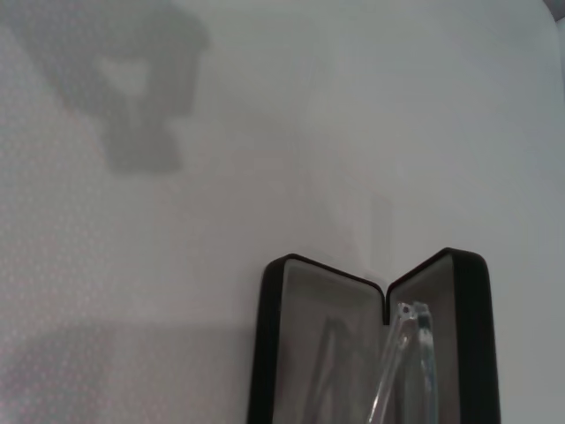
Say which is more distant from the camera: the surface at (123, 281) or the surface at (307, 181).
The surface at (307, 181)

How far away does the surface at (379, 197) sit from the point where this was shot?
31.0 centimetres

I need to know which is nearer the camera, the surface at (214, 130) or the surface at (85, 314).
The surface at (85, 314)

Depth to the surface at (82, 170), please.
20.7 centimetres

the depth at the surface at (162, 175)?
22.7 centimetres

